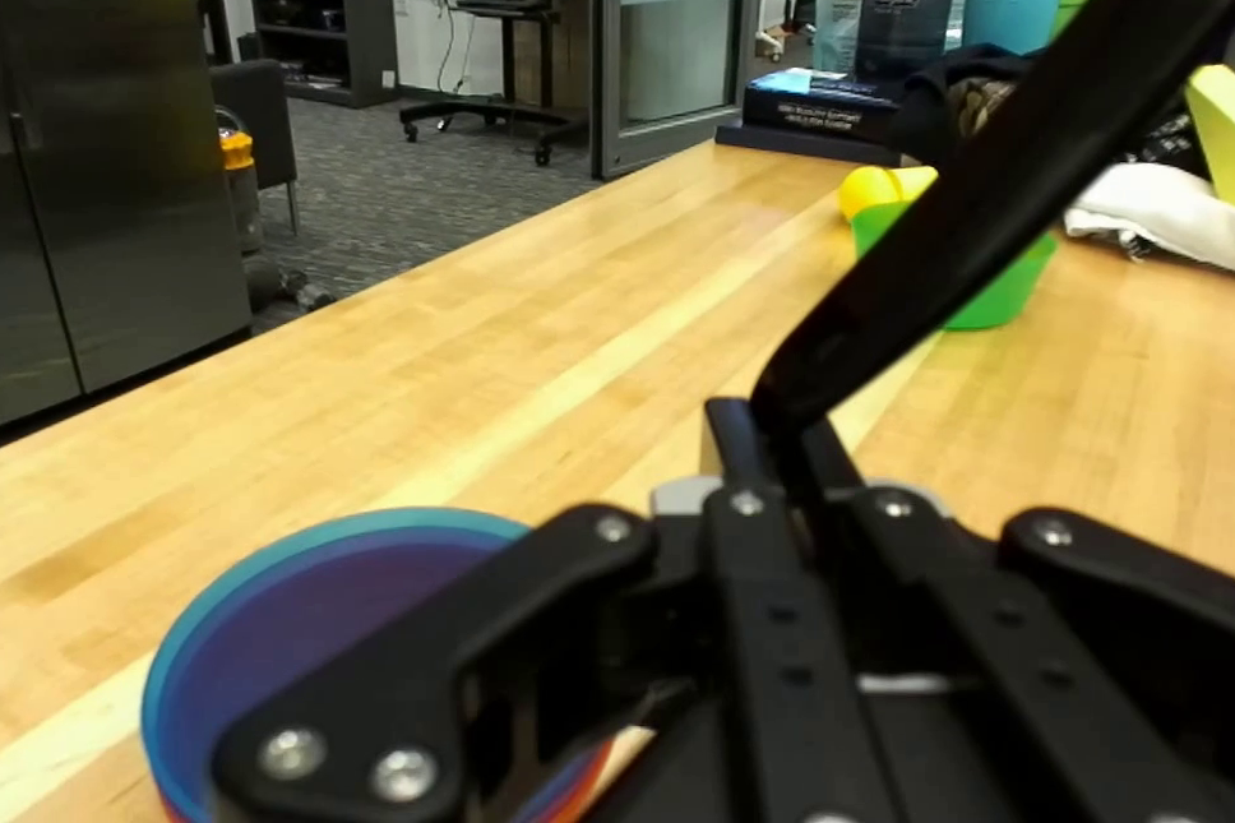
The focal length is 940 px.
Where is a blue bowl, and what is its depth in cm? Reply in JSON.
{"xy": [324, 611], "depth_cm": 24.9}
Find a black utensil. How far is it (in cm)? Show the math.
Pixel: (1013, 158)
Opposite edges: (992, 117), (1079, 192)
Span in pixels = √((1079 - 992)² + (192 - 117)²) = 115 px
True span ≈ 1.3 cm
Depth = focal length × true span / span in pixels = 940 × 1.3 / 115 = 10.6 cm
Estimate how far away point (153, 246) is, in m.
2.496
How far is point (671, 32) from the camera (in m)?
4.535
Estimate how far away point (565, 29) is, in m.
4.734
